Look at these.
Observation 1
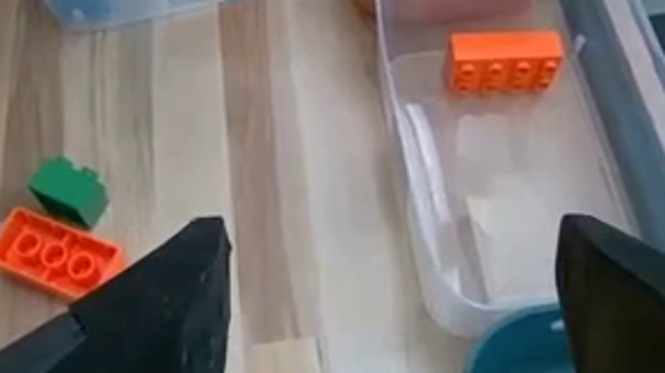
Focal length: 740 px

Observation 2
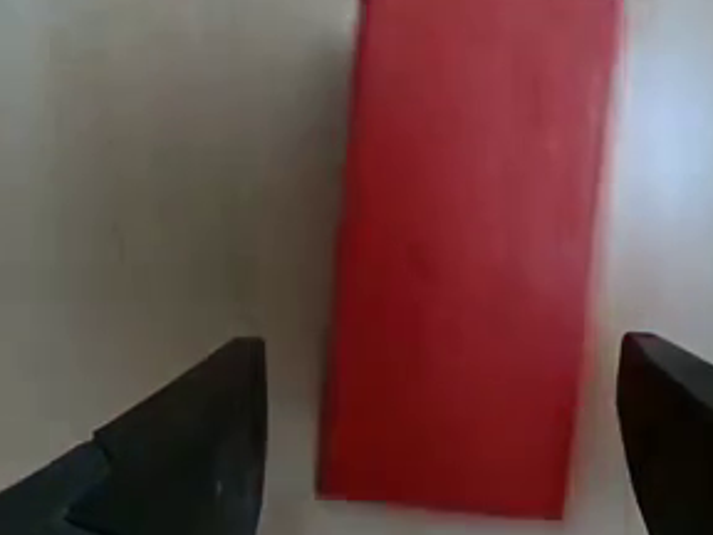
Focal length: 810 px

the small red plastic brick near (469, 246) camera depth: 9 centimeters.
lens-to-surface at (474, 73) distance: 9 centimeters.
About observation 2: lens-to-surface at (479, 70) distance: 9 centimeters.
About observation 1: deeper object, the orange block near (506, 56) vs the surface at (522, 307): The orange block near (506, 56).
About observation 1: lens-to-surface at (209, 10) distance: 48 centimeters.
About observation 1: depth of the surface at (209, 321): 9 centimeters.
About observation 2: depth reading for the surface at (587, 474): 12 centimeters.
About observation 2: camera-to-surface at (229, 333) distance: 12 centimeters.
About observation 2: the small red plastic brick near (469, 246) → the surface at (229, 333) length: 5 centimeters.
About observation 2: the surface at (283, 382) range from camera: 12 centimeters.
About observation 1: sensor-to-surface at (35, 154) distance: 43 centimeters.
